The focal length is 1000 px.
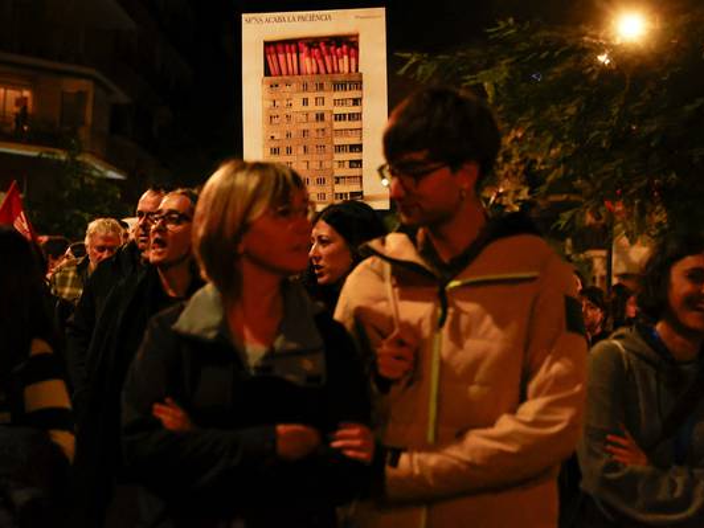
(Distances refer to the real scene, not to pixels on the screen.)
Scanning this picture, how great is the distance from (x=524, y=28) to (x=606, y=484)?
8550 millimetres

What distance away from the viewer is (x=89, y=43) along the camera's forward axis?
4623 centimetres

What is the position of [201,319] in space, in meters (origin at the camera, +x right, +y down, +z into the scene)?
(-0.42, 0.16, 2.78)

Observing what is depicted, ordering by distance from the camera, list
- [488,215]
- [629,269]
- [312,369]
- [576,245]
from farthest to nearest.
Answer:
1. [629,269]
2. [576,245]
3. [488,215]
4. [312,369]

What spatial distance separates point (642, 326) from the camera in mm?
3951

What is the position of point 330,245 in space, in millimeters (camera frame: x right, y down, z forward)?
(-123, -105, 5616)

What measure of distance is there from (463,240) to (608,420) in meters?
1.10

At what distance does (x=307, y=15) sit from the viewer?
8.41m

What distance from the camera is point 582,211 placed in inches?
431

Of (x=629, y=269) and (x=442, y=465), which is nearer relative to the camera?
(x=442, y=465)

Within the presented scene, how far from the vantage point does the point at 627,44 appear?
10.6m

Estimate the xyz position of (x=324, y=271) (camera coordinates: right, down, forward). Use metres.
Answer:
(-0.15, 0.04, 5.58)

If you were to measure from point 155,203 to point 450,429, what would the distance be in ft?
12.0

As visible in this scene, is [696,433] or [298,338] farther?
[696,433]

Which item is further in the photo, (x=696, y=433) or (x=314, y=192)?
(x=314, y=192)

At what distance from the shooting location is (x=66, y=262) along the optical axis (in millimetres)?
9189

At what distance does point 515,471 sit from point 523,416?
16cm

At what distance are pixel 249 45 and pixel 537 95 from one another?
161 inches

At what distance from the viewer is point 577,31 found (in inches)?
439

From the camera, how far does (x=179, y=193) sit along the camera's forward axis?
5.17 meters

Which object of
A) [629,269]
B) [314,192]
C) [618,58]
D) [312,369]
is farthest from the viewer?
[629,269]

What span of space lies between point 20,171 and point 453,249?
4152 cm

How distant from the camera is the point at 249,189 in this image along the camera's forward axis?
289 cm
